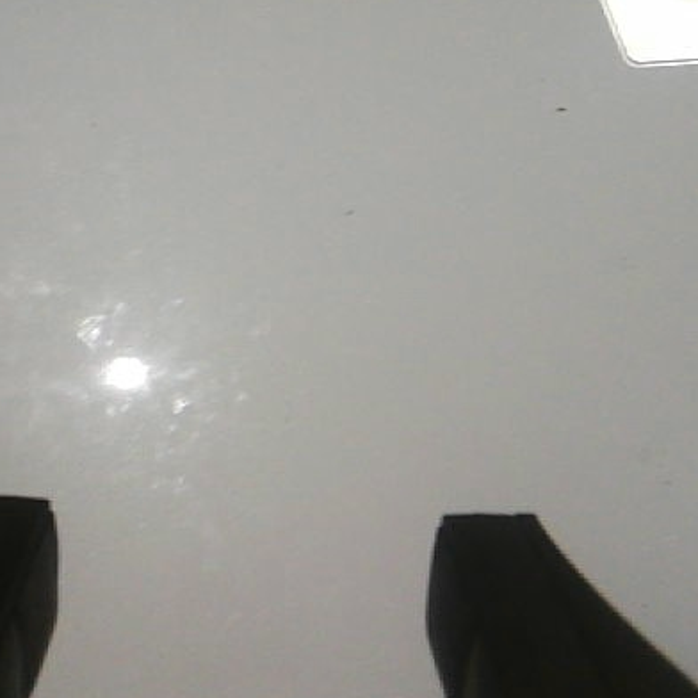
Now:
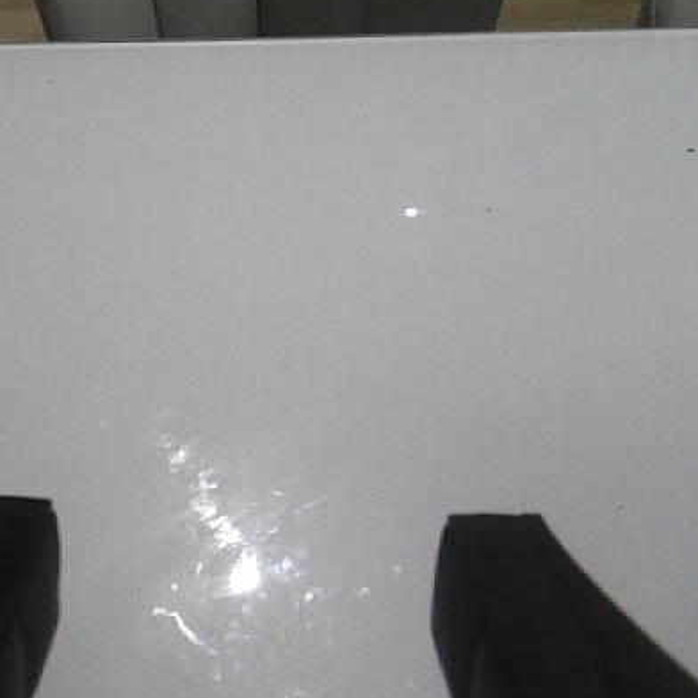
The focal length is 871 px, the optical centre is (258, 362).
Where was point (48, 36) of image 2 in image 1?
out of view
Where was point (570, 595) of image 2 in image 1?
on the gripper
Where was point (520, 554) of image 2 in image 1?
on the gripper
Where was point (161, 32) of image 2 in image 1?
out of view
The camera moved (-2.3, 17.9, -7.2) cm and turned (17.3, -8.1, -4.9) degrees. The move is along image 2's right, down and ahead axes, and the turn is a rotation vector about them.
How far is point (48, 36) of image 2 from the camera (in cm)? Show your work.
In image 1: out of view, so can't triangulate
Depth ~ 92.0 cm
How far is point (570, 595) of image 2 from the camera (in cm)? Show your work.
In image 1: it moves with the camera, so can't triangulate
Depth ~ 9.4 cm
